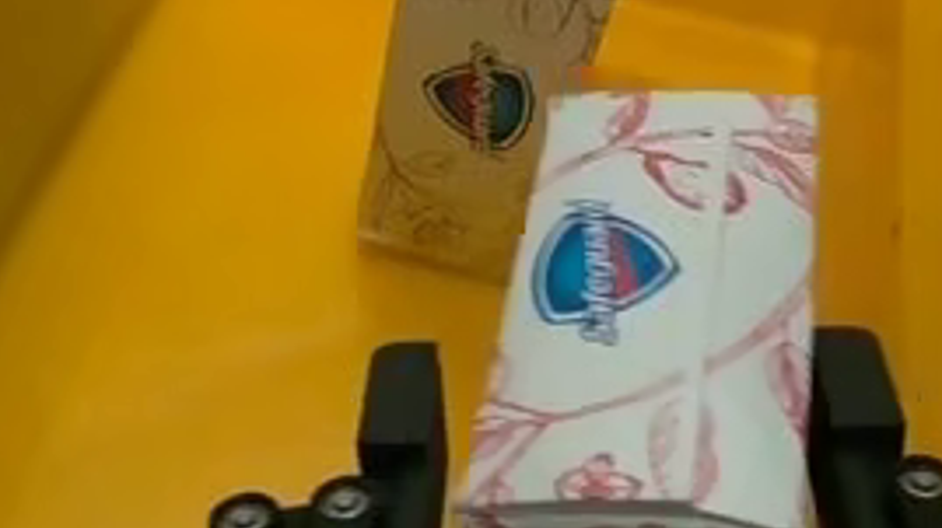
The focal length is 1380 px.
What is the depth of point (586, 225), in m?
0.158
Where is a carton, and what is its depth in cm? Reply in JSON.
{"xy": [646, 361], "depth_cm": 14.9}
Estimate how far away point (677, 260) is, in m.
0.155
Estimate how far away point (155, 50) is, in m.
0.307
